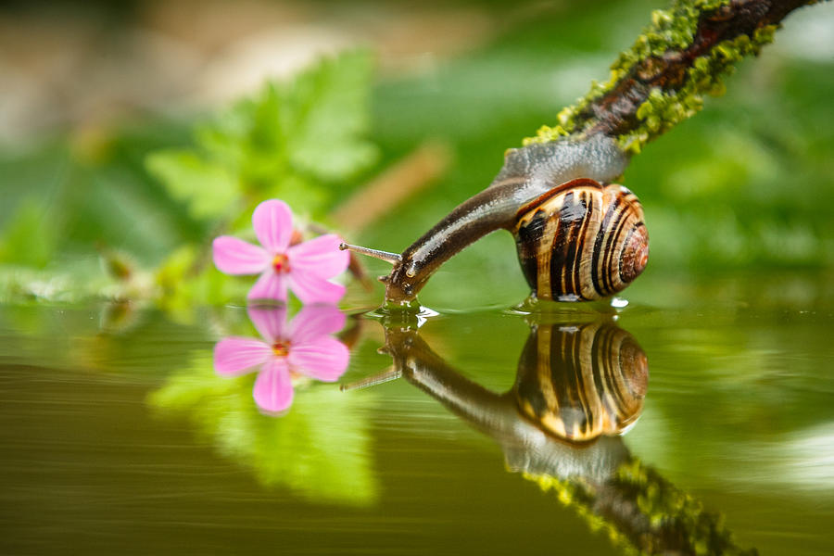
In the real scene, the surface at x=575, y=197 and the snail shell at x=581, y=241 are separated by 7 mm, point to point.
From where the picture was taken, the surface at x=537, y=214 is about 196 mm away.
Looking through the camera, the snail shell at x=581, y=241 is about 194 mm away.
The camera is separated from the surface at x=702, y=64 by 186 mm.
